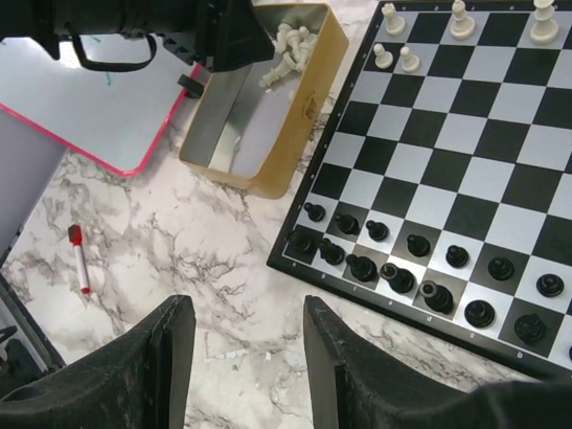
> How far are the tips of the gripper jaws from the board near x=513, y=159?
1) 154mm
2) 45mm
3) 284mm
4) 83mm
3) 284mm
